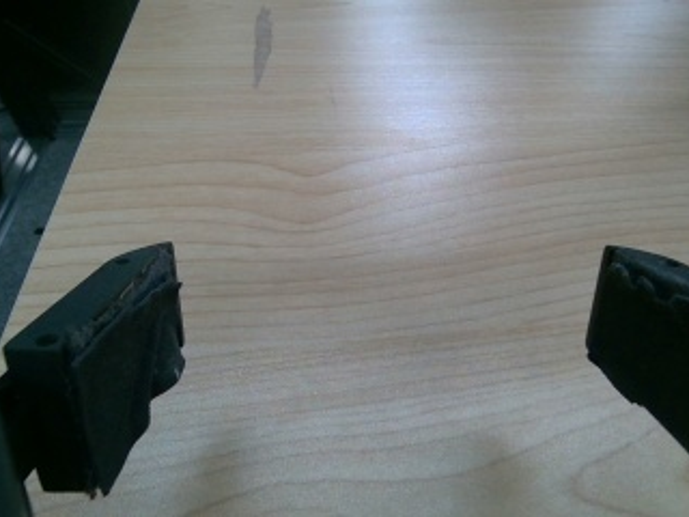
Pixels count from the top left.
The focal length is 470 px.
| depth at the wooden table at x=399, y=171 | 18 centimetres |
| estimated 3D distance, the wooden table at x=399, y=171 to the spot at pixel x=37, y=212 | 115 centimetres |
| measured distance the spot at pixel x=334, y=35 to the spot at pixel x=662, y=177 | 17 centimetres |
